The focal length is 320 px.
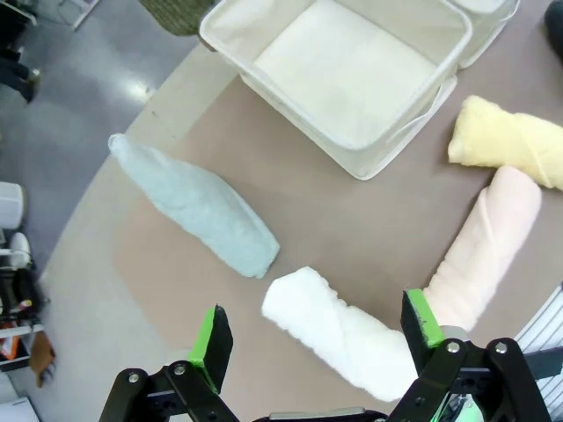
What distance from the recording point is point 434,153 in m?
0.396

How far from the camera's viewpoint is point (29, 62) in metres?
2.368

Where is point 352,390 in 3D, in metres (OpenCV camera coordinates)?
(0.107, 0.259, 0.411)

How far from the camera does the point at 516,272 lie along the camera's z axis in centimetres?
34.9

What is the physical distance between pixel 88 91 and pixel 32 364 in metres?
2.372

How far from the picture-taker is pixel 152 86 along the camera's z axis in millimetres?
1693

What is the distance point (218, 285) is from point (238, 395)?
7.49 inches

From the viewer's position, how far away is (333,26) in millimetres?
443

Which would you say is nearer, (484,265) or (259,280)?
(484,265)

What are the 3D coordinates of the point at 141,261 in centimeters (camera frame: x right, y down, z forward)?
(-25.1, 8.6, 54.0)

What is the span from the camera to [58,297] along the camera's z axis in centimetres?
189.6

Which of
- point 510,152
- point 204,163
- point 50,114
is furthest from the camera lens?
point 50,114

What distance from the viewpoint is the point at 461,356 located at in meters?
0.083

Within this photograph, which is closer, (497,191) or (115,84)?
(497,191)

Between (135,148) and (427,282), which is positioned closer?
(135,148)

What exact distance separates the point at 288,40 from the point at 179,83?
4.498 ft

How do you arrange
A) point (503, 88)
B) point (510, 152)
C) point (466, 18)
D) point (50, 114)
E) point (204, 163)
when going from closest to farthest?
point (466, 18) → point (510, 152) → point (503, 88) → point (204, 163) → point (50, 114)

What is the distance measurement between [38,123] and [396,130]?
300.5 cm

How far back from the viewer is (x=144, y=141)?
5.483 ft

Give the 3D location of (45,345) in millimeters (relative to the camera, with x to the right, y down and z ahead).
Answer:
(-1900, 1062, 1937)

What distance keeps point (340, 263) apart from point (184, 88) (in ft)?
5.014

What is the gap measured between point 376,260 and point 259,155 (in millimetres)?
230

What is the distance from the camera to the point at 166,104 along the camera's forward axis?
1.640 m
